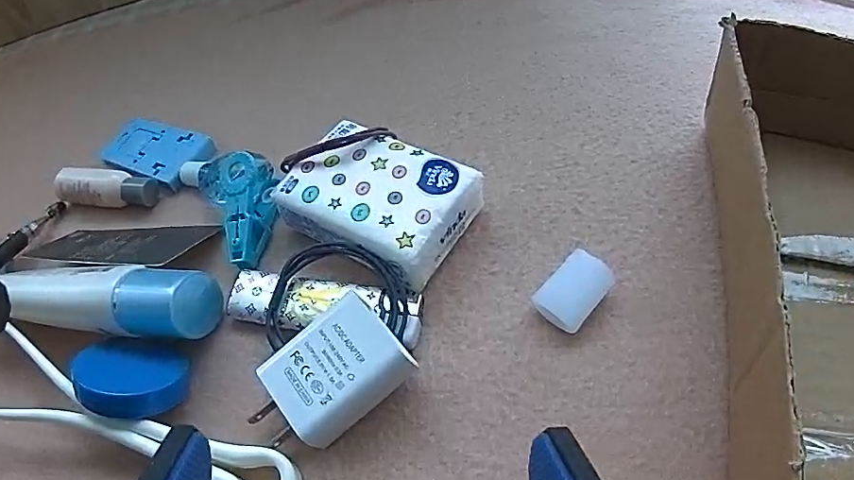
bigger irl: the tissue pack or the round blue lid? the tissue pack
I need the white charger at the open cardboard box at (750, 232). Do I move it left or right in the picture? right
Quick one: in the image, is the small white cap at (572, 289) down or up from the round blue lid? up
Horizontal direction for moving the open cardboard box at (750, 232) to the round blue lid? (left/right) left
